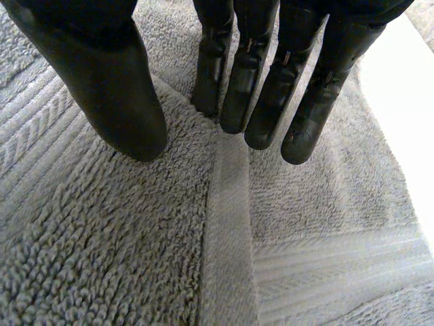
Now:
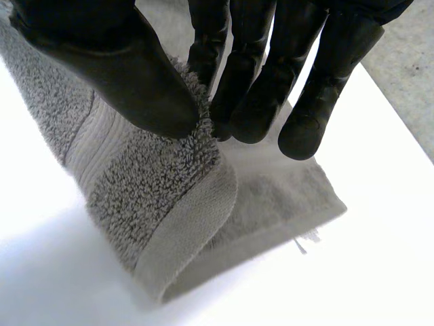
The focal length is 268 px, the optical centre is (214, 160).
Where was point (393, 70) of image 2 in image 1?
out of view
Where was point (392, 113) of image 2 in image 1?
out of view
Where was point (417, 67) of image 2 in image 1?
out of view
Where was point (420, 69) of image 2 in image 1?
out of view
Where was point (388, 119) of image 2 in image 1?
out of view
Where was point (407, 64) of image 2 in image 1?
out of view
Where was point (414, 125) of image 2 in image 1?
out of view
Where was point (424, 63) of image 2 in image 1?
out of view
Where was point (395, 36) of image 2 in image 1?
out of view
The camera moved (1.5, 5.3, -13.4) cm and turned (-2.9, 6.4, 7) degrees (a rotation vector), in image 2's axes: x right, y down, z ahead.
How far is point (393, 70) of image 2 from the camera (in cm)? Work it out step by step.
Same point in image 1: out of view, so can't triangulate
Estimated depth: about 58.9 cm
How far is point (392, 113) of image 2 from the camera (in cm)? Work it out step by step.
Same point in image 1: out of view, so can't triangulate
Estimated depth: about 58.0 cm
